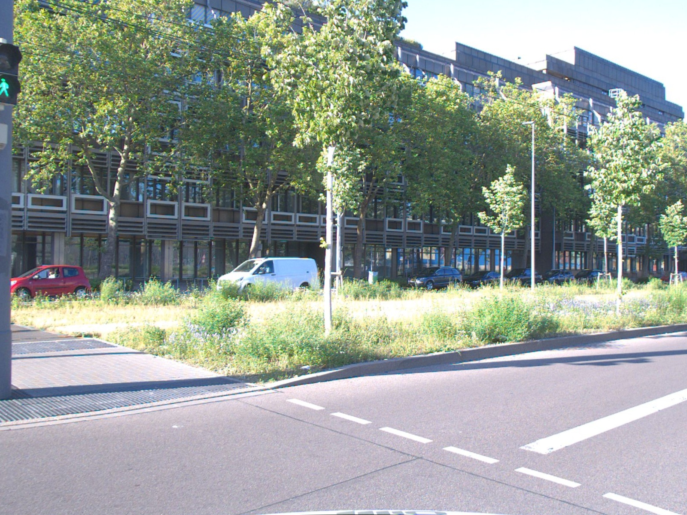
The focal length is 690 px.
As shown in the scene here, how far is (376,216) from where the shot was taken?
63524 millimetres

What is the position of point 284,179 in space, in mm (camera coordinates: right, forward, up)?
(-4108, 48464, 5182)

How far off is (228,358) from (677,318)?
12.6m

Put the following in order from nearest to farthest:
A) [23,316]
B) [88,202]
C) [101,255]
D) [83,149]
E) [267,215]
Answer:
[23,316] → [83,149] → [88,202] → [101,255] → [267,215]

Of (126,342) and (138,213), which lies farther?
(138,213)

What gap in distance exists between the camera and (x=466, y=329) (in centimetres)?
1230

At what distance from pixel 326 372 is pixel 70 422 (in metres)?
3.29

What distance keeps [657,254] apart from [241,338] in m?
77.7

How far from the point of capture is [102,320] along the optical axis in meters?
14.0

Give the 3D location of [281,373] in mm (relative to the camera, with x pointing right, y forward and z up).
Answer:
(-759, 8471, -1343)

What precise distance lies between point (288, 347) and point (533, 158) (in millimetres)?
59638

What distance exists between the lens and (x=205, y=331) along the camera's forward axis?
398 inches

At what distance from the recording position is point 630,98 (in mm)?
17348

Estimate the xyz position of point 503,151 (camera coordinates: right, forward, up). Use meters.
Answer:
(12.67, 54.88, 8.05)

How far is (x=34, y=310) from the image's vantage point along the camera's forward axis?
1612 centimetres

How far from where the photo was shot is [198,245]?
59181 millimetres

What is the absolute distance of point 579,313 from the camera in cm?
1572

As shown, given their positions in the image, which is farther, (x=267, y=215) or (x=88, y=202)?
(x=267, y=215)

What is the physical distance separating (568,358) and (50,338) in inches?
328

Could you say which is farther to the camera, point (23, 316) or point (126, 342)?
point (23, 316)

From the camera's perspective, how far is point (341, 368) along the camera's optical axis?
8.61 metres

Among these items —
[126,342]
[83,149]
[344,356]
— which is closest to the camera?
[344,356]

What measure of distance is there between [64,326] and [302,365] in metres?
6.34
